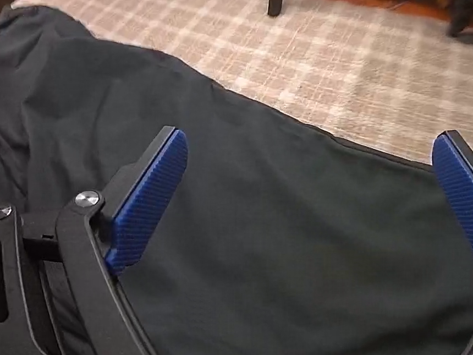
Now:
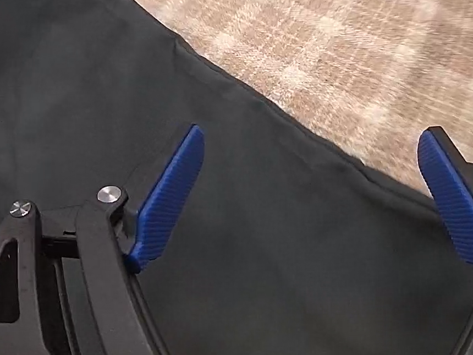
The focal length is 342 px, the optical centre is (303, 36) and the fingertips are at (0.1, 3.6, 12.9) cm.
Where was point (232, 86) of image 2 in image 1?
[251, 103]
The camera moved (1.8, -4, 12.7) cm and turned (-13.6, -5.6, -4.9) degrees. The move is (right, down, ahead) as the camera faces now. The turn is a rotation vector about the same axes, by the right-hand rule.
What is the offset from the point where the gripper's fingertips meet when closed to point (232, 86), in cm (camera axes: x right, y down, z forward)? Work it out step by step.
Same point in image 1: (251, 103)
Lens distortion: small
With the camera's turn undone = (251, 103) rotated by (13.6, 5.6, 4.9) degrees = (284, 18)
Disparity in y = 18 - 86 = -68 px
Pixels from centre = 18 - 36 = -18 px
Depth = (focal length * move down - pixels from centre * move ahead) / disparity = (342 * (-4) - (-18) * 12.7) / (-68) = (-1368 - (-228.6)) / (-68) = -1139.4 / (-68) = 16.8 cm
Right of the camera = (x - centre x) * depth / focal length = (232 - 303) * 16.8 / 342 = -3.5 cm
Down from the camera = (y - centre y) * depth / focal length = (86 - 36) * 16.8 / 342 = 2.5 cm
Offset = (right, down, depth) - fingertips = (-3.5, 2.5, 16.8) - (0.1, 3.6, 12.9) = (-3.6, -1.1, 3.9) cm
Between the fingers? no
